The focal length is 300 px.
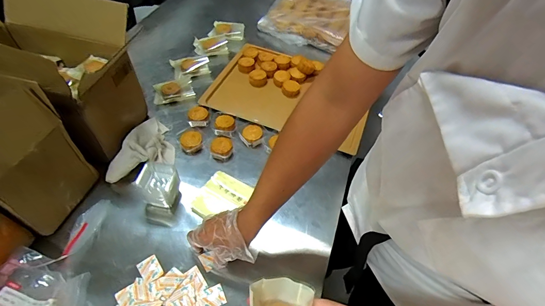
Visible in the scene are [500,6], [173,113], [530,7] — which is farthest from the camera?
[173,113]

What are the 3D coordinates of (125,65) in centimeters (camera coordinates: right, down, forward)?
(-30.2, -17.9, 61.5)

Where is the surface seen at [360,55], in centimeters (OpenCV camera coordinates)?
(9.4, -10.4, 32.0)

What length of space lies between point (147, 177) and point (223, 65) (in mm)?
463

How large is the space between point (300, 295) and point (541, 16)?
0.316 m

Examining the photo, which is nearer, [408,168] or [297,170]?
[408,168]

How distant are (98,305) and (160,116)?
44.2 centimetres

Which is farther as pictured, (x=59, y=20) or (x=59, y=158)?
(x=59, y=20)

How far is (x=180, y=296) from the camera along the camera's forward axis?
20.24 inches

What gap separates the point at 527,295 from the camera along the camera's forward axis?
0.663 ft

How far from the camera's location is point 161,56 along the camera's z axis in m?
0.923

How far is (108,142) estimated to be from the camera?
68.3 centimetres

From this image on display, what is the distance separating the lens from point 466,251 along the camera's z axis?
25.3 centimetres

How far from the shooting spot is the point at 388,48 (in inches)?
11.85

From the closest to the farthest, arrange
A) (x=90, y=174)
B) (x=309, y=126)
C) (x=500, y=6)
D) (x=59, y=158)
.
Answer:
(x=500, y=6) < (x=309, y=126) < (x=59, y=158) < (x=90, y=174)

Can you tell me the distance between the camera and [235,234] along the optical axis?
0.476m

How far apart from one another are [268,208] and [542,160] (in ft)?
1.158

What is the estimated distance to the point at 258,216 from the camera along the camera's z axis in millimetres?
465

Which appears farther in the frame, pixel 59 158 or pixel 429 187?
pixel 59 158

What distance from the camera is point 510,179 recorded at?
0.161m

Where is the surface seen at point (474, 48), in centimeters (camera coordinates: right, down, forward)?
(14.1, -7.3, 21.0)

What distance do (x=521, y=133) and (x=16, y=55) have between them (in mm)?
640

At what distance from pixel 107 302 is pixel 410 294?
520 millimetres
